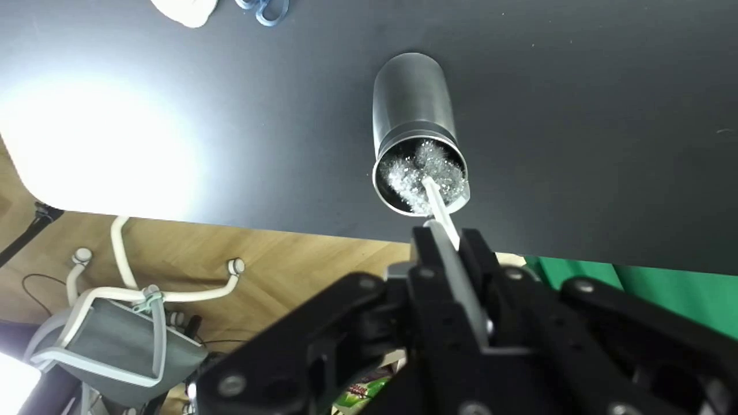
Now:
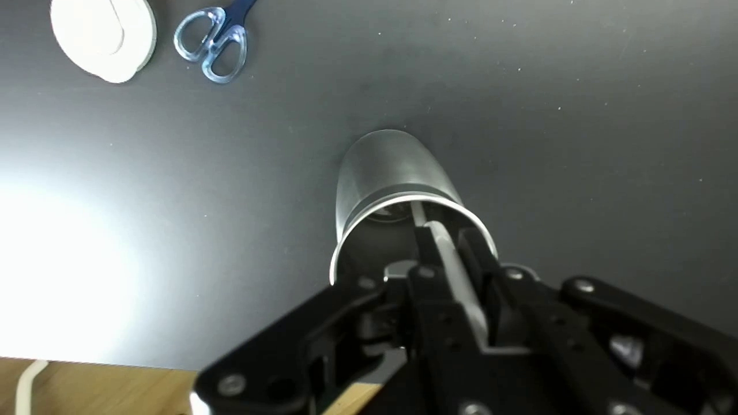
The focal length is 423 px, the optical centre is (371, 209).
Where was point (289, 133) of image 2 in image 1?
[322, 64]
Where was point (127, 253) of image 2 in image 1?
[209, 150]
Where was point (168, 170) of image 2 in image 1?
[234, 92]
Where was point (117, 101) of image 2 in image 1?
[193, 40]
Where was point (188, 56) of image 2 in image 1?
[244, 6]
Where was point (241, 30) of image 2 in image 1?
out of view
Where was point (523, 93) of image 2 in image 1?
[505, 34]
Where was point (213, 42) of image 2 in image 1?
out of view
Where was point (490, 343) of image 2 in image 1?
on the gripper
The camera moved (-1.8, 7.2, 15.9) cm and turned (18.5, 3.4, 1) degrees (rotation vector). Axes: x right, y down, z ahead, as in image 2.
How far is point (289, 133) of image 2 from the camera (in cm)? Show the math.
Same point in image 1: (322, 64)
Lens distortion: small
Corrected for the turn = (322, 64) rotated by (-18.5, -3.4, -1) degrees = (298, 206)
Disparity in y = 206 − 133 = 73 px
Pixels from centre = 206 − 209 = -3 px
Depth = (focal length × move down − pixels from centre × move ahead) / disparity = (423 × 7.2 − (-3) × 15.9) / 73 = (3045.6 − (-47.7)) / 73 = 3093.3 / 73 = 42.4 cm
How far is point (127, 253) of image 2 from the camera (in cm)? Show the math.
Same point in image 1: (209, 150)
Lens distortion: small
Corrected for the turn = (209, 150) rotated by (-18.5, -3.4, -1) degrees = (178, 291)
Disparity in x = 178 − 127 = 51 px
Pixels from centre = 178 − 371 = -193 px
Depth = (focal length × move right − pixels from centre × move ahead) / disparity = (423 × (-1.8) − (-193) × 15.9) / 51 = (-761.4 − (-3068.7)) / 51 = 2307.3 / 51 = 45.2 cm
